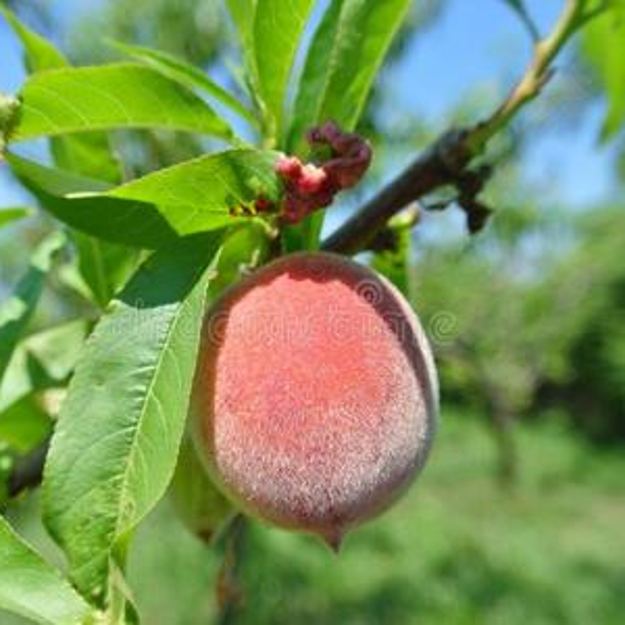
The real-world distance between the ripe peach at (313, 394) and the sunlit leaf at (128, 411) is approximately 4.1 centimeters.
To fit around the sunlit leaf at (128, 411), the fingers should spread 2.6 centimeters.
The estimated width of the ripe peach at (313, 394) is 5.5 centimeters.
